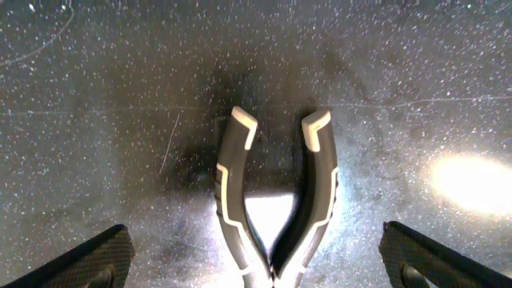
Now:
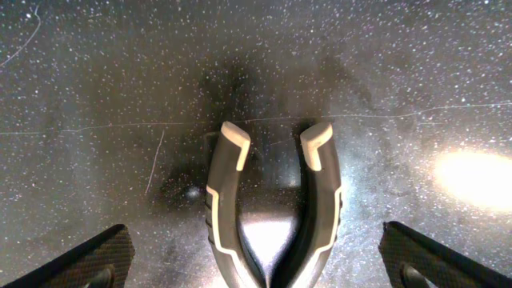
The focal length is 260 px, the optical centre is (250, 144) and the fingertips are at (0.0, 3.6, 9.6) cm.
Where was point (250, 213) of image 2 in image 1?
[254, 192]
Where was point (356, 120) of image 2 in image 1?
[352, 109]
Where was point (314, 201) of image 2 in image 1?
[313, 180]
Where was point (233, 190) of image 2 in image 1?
[241, 167]
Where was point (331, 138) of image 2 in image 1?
[329, 123]
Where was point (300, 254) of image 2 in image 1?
[299, 230]
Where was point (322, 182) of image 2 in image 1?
[321, 162]
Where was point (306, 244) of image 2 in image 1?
[305, 220]
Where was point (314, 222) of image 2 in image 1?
[312, 200]
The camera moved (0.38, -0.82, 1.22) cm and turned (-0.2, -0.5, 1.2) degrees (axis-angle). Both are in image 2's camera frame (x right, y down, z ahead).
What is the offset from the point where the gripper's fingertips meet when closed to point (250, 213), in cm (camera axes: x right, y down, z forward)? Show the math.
In image 1: (254, 192)
Lens distortion: small
Without the rotation = (254, 192) rotated by (0.2, 0.5, -1.2) degrees = (257, 191)
Parallax in y = 191 - 213 = -22 px
Pixels from centre = 191 - 144 = 47 px
Depth = (focal length · move down - pixels from centre · move ahead) / parallax = (260 · (-0.82) - 47 · 1.22) / (-22) = (-213.2 - 57.34) / (-22) = -270.54 / (-22) = 12.3 cm
Right of the camera = (x - centre x) · depth / focal length = (250 - 250) · 12.3 / 260 = 0.0 cm
Down from the camera = (y - centre y) · depth / focal length = (213 - 144) · 12.3 / 260 = 3.3 cm
Offset = (right, down, depth) - fingertips = (0.0, 3.3, 12.3) - (0.0, 3.6, 9.6) = (0.0, -0.3, 2.7) cm
Would closing now pinch that exact spot? no
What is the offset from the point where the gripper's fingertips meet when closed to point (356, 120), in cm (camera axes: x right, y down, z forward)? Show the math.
In image 1: (352, 109)
Lens distortion: small
Without the rotation = (352, 109) rotated by (0.2, 0.5, -1.2) degrees = (354, 106)
Parallax in y = 106 - 120 = -14 px
Pixels from centre = 106 - 144 = -38 px
Depth = (focal length · move down - pixels from centre · move ahead) / parallax = (260 · (-0.82) - (-38) · 1.22) / (-14) = (-213.2 - (-46.36)) / (-14) = -166.84 / (-14) = 11.9 cm
Right of the camera = (x - centre x) · depth / focal length = (356 - 250) · 11.9 / 260 = 4.9 cm
Down from the camera = (y - centre y) · depth / focal length = (120 - 144) · 11.9 / 260 = -1.1 cm
Offset = (right, down, depth) - fingertips = (4.9, -1.1, 11.9) - (0.0, 3.6, 9.6) = (4.9, -4.7, 2.3) cm
Would closing now pinch that exact spot? no
